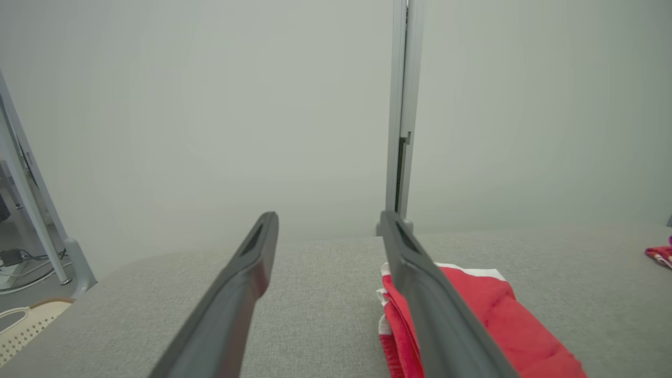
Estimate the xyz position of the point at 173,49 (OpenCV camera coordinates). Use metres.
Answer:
(-0.387, -0.355, 0.597)

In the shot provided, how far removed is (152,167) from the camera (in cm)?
69.5

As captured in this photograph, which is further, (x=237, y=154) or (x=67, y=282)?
(x=67, y=282)

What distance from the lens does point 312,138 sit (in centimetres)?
69.9

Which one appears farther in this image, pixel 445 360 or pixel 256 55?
pixel 256 55

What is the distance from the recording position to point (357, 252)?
42.2 centimetres

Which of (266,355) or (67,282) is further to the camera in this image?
(67,282)

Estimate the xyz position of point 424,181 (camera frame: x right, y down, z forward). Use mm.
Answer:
(262, -53, 765)

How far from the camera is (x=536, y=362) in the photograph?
190mm

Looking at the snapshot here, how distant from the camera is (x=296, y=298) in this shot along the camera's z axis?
12.55 inches

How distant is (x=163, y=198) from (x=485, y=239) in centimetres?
81.2

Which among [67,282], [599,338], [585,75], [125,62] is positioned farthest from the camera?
[67,282]

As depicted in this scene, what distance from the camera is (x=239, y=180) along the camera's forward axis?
72.9 cm

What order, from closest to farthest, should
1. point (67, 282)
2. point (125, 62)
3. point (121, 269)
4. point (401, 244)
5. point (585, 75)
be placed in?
point (401, 244) < point (121, 269) < point (125, 62) < point (585, 75) < point (67, 282)

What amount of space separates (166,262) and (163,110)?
42.1cm

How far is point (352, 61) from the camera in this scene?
0.636 metres

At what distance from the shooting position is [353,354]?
0.243 meters

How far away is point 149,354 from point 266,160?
530mm

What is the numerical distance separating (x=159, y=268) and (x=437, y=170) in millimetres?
704

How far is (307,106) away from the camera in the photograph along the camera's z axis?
2.192 ft

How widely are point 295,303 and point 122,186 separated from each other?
699 mm

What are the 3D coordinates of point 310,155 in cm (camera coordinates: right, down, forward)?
(-7.2, -12.2, 71.6)

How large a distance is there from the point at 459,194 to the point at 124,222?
1010 mm
